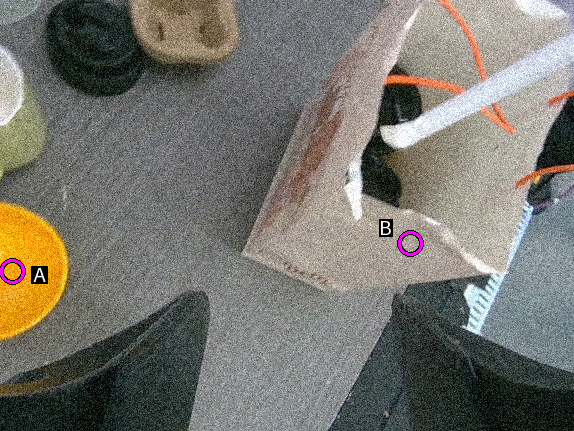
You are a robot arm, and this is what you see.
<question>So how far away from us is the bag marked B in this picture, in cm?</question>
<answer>Estimated at 26.2 cm.</answer>
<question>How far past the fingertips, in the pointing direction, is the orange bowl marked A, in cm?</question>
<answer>Close to 13.4 cm.</answer>
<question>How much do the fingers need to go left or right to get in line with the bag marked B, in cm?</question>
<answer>For the bag marked B: 7.1 cm to the right.</answer>
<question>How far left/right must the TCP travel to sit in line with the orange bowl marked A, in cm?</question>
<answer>My estimate is 25.7 cm to the left.</answer>
